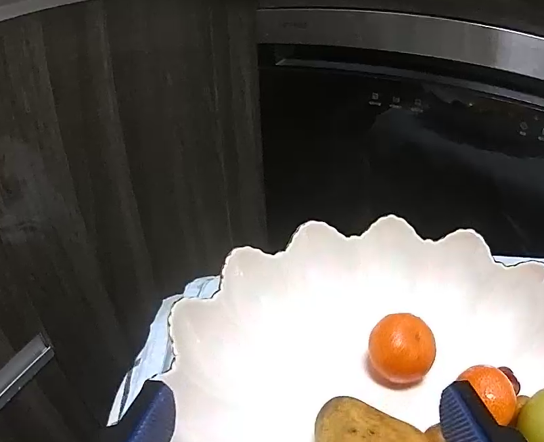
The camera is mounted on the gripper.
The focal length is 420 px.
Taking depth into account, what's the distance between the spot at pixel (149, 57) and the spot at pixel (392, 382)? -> They're about 418 millimetres apart.
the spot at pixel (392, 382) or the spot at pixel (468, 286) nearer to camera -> It looks like the spot at pixel (392, 382) is nearer.
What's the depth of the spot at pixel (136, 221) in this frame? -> The spot at pixel (136, 221) sits about 490 millimetres away.
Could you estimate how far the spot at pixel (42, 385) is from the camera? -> 392 millimetres, roughly.
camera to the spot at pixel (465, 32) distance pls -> Looks like 400 millimetres.
